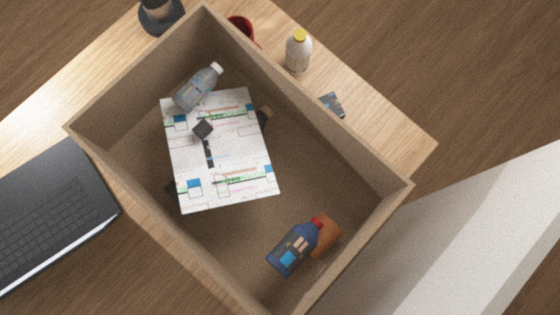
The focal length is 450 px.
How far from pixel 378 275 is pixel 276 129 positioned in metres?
0.484

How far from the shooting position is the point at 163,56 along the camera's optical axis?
3.288 feet

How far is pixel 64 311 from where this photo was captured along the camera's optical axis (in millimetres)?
1039

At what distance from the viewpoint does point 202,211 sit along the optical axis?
1091 mm

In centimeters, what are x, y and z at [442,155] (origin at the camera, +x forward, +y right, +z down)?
(188.8, 68.6, -0.9)

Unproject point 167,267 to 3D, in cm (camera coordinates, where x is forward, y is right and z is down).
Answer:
(106.3, -26.4, 25.9)

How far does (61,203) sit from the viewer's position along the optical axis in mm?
1080

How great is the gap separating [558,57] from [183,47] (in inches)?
69.56

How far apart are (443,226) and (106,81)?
0.909m

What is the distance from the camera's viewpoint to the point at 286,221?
1089 mm

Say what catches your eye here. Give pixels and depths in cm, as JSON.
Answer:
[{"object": "laptop", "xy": [34, 220], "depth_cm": 107.2}, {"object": "bottle", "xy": [197, 88], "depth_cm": 100.6}, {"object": "cylinder", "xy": [203, 129], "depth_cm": 98.8}]

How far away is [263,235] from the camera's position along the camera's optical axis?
42.53 inches

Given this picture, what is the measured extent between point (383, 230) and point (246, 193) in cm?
93.4

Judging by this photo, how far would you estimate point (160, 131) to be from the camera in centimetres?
113.4

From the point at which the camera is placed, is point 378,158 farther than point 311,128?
No

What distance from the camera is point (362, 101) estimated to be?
3.816 feet
